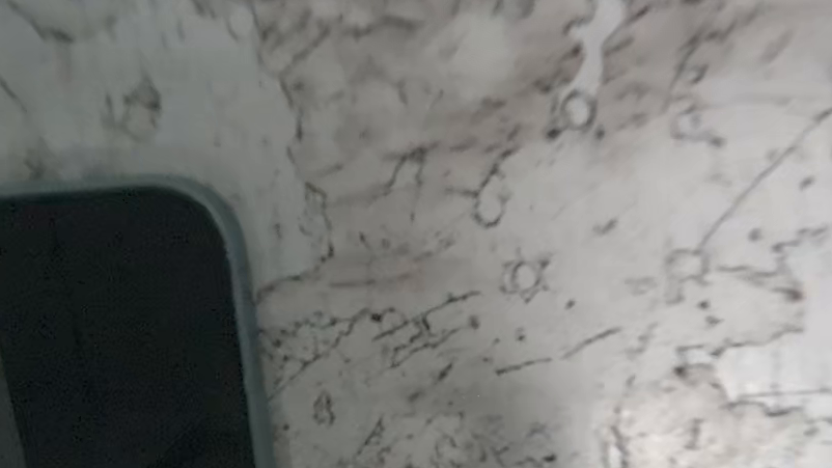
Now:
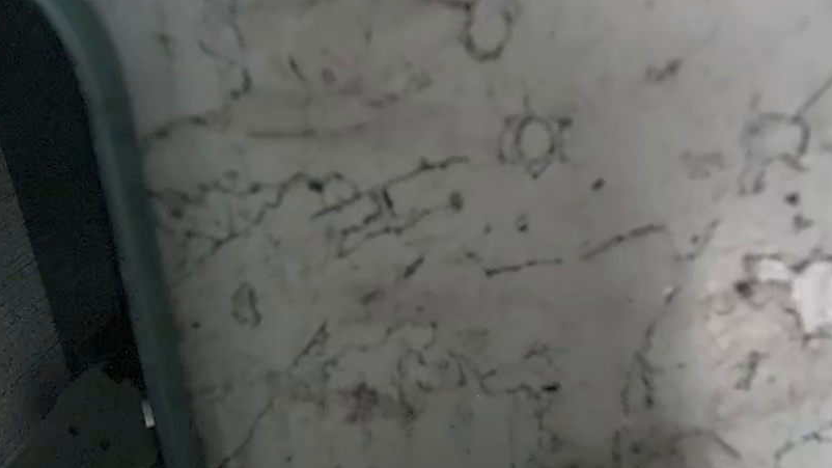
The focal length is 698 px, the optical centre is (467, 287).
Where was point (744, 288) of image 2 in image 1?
[681, 371]
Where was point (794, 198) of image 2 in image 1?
[704, 304]
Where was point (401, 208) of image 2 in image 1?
[436, 329]
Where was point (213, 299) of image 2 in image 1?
[300, 406]
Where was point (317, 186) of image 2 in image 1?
[377, 317]
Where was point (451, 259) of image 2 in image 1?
[472, 364]
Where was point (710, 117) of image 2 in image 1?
[640, 254]
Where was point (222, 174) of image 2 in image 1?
[311, 314]
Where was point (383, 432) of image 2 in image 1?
out of view
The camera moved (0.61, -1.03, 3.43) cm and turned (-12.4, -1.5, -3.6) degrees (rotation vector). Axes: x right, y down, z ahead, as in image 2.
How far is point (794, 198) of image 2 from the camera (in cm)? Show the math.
Match in image 1: (704, 304)
Lens distortion: small
With the camera's turn undone = (704, 304) rotated by (12.4, 1.5, 3.6) degrees = (732, 167)
Disparity in x = 732 − 794 = -62 px
Pixels from centre = 732 − 467 = 265 px
Depth = (focal length × move right − pixels from centre × move ahead) ÷ disparity = (698 × 0.61 − 265 × 3.43) ÷ (-62) = (425.78 − 908.95) ÷ (-62) = -483.17 ÷ (-62) = 7.8 cm
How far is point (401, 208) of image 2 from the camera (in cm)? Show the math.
Match in image 1: (436, 329)
Lens distortion: small
With the camera's turn undone = (436, 329) rotated by (12.4, 1.5, 3.6) degrees = (456, 176)
Disparity in x = 456 − 401 = 55 px
Pixels from centre = 456 − 467 = -11 px
Depth = (focal length × move right − pixels from centre × move ahead) ÷ disparity = (698 × 0.61 − (-11) × 3.43) ÷ 55 = (425.78 − (-37.73)) ÷ 55 = 463.51 ÷ 55 = 8.4 cm
